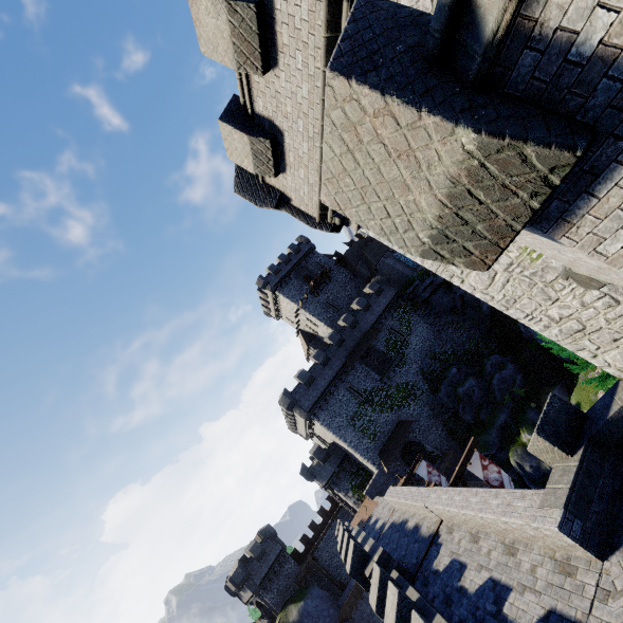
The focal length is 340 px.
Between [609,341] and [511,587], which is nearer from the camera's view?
[609,341]

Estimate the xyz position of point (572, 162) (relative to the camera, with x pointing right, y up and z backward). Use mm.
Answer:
(1643, 940, -2082)

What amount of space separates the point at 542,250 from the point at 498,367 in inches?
1430

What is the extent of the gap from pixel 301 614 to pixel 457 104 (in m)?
48.9

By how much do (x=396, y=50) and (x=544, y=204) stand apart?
5.48 ft

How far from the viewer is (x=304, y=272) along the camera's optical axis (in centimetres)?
5322

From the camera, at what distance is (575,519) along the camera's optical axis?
7802 mm

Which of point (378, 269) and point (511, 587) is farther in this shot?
point (378, 269)

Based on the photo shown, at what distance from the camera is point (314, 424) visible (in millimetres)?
39838

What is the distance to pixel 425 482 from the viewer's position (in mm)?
32587

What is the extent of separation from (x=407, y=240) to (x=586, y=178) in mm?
1351

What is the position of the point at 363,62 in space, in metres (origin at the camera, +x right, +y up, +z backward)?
(0.38, 1.82, -2.42)

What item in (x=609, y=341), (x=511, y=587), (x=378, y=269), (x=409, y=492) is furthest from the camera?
(x=378, y=269)

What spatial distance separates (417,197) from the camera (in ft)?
8.97

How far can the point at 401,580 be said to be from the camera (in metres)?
13.7

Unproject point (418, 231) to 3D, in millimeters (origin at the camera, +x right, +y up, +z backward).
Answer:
(960, 725, -3001)

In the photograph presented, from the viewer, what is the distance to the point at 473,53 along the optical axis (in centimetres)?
217

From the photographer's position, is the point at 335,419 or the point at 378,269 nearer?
the point at 335,419

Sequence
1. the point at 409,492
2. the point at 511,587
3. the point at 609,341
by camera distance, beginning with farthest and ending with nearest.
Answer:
the point at 409,492 → the point at 511,587 → the point at 609,341

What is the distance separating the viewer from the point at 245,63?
755cm

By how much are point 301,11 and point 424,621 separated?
13671 millimetres

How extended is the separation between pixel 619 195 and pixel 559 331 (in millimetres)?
7715

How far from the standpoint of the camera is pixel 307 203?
10.7m
